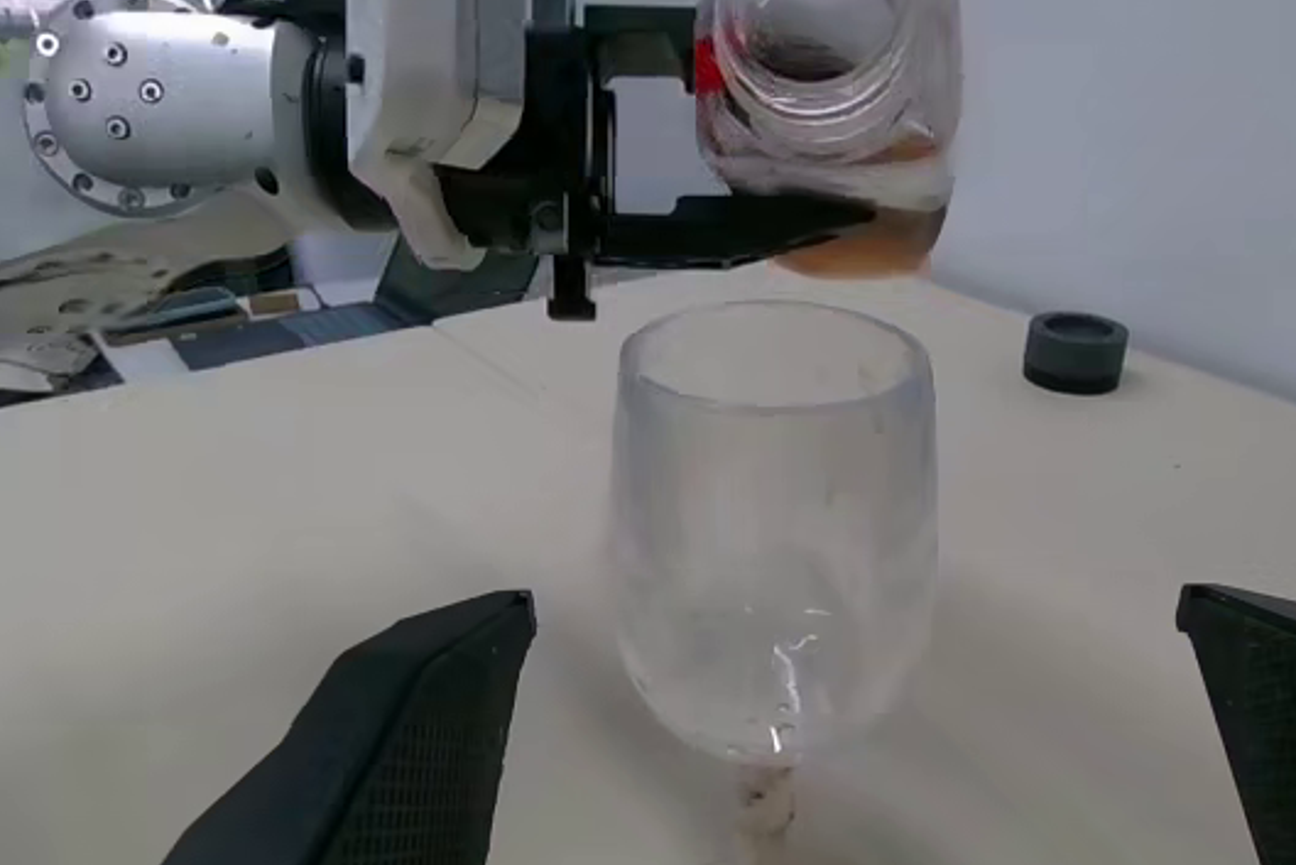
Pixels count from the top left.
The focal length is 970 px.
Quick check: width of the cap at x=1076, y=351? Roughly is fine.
Roughly 6 cm.

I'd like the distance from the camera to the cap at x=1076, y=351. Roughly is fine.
Depth: 56 cm.

